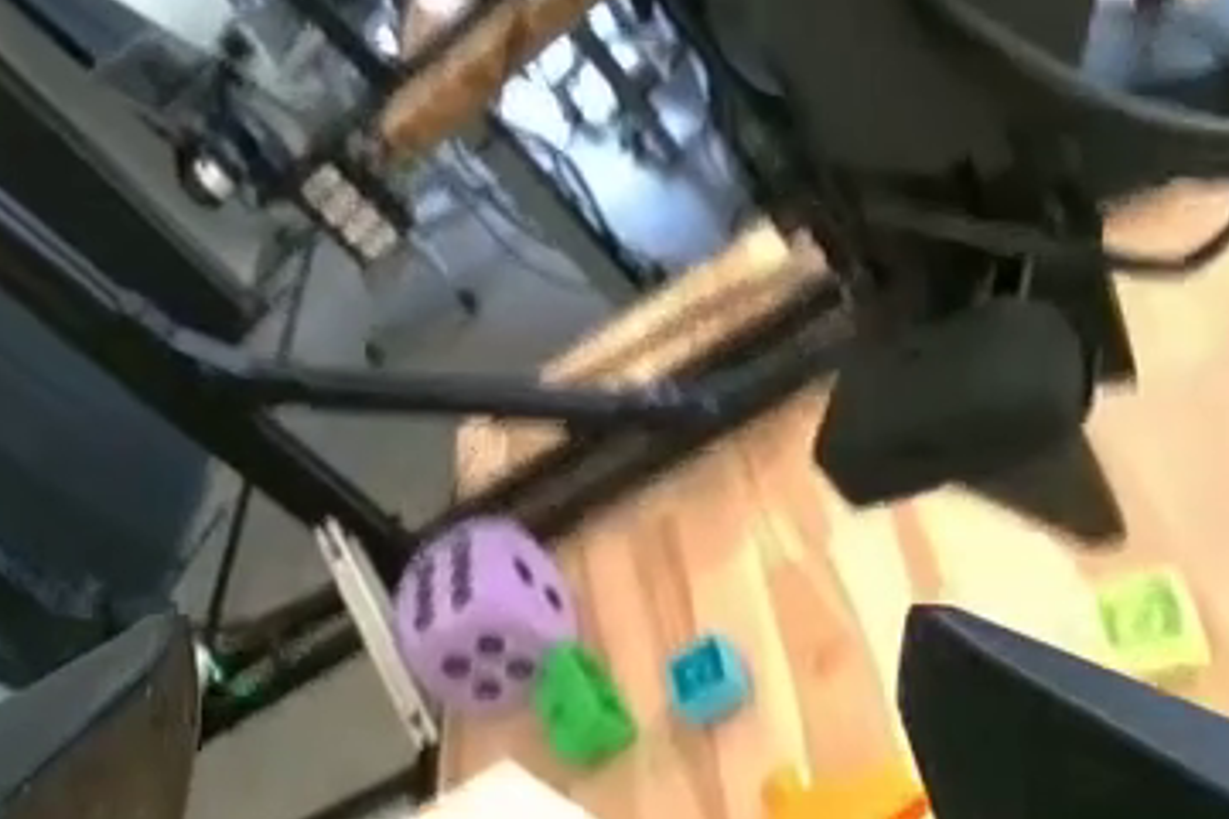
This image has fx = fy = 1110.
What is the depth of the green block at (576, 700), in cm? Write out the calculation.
Physical span ≈ 6.5 cm
Opposite edges: (550, 648), (605, 758)
Span in pixels = √((605 - 550)² + (758 - 648)²) = 123 px
Distance = focal length × physical span / span in pixels = 1110 × 6.5 / 123 = 58.7 cm
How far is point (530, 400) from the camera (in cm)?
65.9
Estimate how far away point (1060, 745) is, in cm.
8.2
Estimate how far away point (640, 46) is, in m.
2.753
